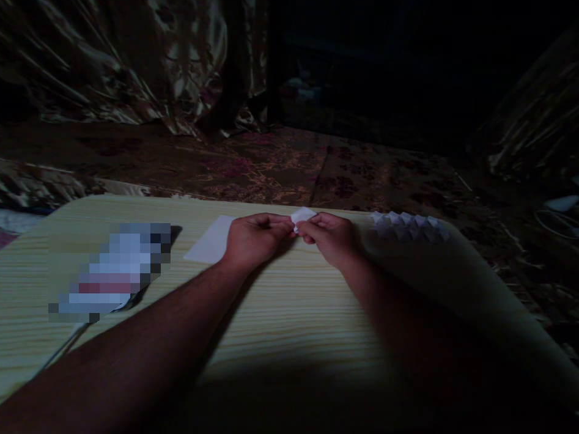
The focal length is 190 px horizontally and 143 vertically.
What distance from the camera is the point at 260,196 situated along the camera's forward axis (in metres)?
0.71

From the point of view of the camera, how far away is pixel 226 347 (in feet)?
0.75

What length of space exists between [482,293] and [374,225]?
0.730 feet

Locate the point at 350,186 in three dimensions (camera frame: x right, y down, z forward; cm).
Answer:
(27.1, -17.8, 82.9)

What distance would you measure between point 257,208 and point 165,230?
16.4cm

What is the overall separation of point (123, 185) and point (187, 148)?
13.56 inches

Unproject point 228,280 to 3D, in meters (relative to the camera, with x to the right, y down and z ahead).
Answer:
(-0.072, 0.101, 0.241)

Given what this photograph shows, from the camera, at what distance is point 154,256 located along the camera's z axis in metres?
0.32

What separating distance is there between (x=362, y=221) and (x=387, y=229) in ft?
0.19

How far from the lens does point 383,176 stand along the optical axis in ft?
3.02

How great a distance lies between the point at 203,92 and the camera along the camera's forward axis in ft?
2.86

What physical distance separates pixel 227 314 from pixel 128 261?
0.18 meters

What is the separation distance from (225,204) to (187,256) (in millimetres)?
161

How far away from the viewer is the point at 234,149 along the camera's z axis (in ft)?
3.14

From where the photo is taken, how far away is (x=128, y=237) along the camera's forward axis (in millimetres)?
299

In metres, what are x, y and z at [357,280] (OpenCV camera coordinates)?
(0.094, 0.115, 0.254)

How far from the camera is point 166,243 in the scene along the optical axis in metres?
0.33

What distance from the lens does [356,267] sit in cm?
25.7
